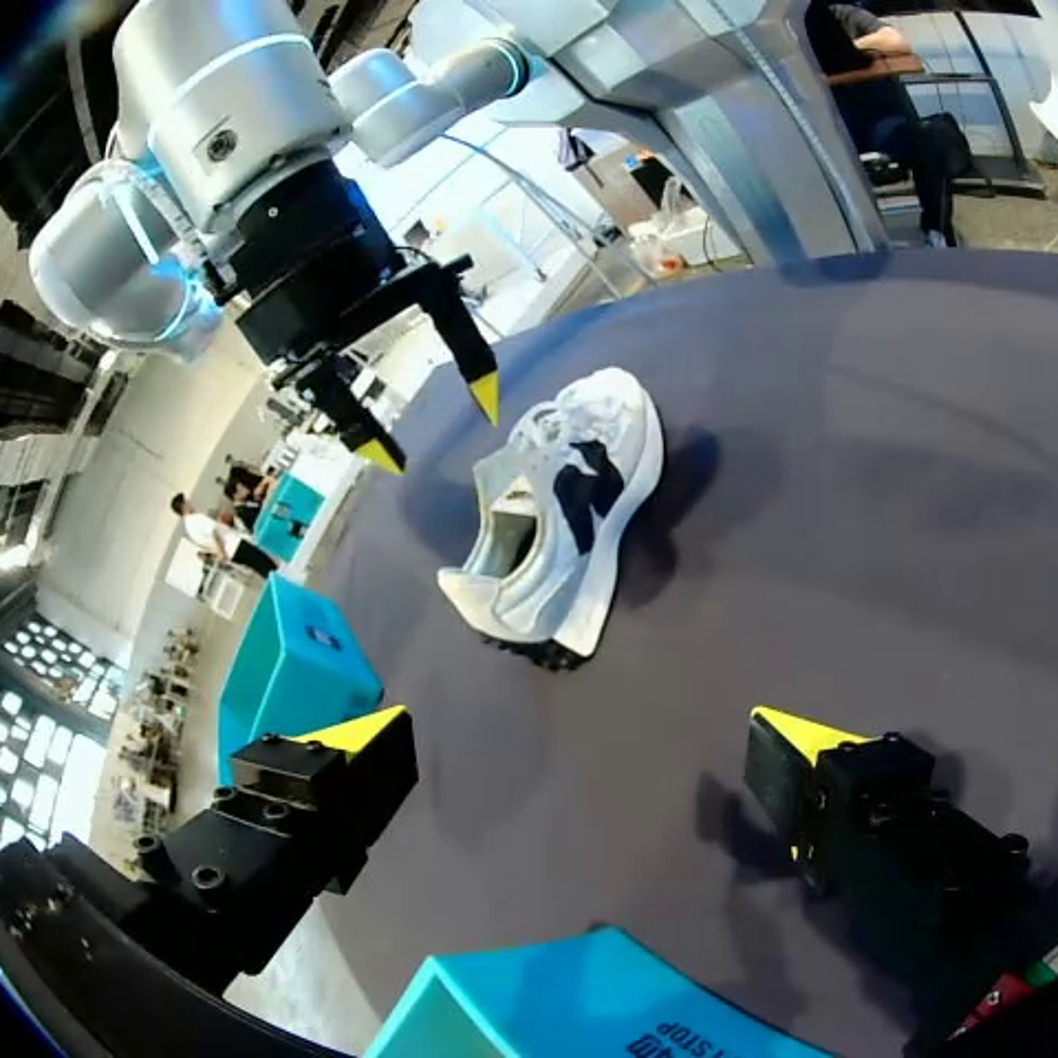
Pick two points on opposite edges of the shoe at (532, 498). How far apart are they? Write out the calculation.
Actual size ≈ 13.1 cm
Edge pixels: (474, 477), (622, 532)
Size in the image = √((622 − 474)² + (532 − 477)²) = 158 px
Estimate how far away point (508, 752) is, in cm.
35.8
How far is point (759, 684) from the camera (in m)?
0.260
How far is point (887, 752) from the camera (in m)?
0.067
